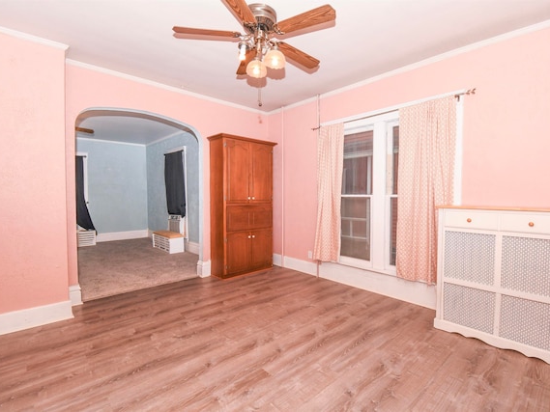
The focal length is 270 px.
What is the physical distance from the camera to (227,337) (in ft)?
8.10

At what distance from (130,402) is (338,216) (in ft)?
9.96

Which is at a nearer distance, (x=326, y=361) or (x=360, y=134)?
(x=326, y=361)

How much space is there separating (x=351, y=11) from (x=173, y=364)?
125 inches

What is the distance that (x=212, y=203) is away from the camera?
4.34 meters

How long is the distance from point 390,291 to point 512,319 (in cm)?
131

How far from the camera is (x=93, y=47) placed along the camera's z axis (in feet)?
9.39

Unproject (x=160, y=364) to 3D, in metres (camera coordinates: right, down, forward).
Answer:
(-0.87, 1.21, 2.09)

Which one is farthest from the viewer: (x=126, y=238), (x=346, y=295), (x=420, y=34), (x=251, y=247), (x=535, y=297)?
(x=126, y=238)

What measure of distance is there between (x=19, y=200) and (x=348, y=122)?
3817 mm

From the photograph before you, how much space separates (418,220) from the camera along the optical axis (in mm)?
3046

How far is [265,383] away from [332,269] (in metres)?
2.40

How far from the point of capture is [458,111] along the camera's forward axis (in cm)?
280

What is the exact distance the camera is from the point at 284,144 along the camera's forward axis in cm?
475

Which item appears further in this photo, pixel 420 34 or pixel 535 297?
pixel 420 34

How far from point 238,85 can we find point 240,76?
1.09ft

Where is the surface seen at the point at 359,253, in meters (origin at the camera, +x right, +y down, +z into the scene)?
(1.20, 0.67, 3.82)

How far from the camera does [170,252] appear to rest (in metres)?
5.90

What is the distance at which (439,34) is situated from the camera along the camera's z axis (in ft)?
8.35

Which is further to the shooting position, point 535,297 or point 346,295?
point 346,295

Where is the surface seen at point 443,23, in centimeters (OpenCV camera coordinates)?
(150, -163, 239)

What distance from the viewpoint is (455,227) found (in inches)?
97.2

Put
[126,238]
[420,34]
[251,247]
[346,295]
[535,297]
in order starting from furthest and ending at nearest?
[126,238], [251,247], [346,295], [420,34], [535,297]
